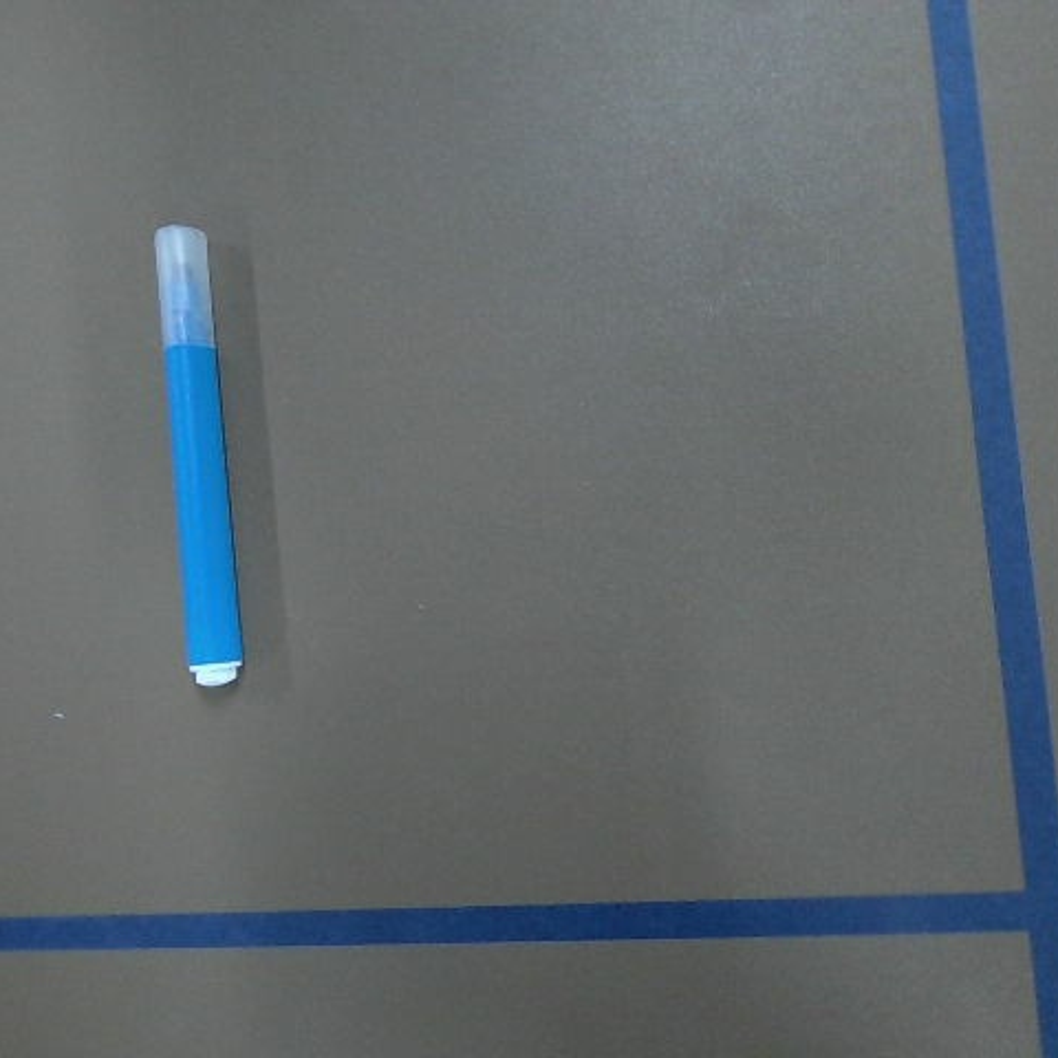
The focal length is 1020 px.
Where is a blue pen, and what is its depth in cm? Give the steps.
Position in the image: (181, 247)
Edge pixels: (181, 227), (217, 684)
Apparent size = √((217 − 181)² + (684 − 227)²) = 458 px
True size ≈ 13.4 cm
Distance = focal length × true size ÷ apparent size = 1020 × 13.4 ÷ 458 = 29.8 cm
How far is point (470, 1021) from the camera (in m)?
0.281
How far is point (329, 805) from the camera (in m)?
0.292
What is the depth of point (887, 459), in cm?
26.9
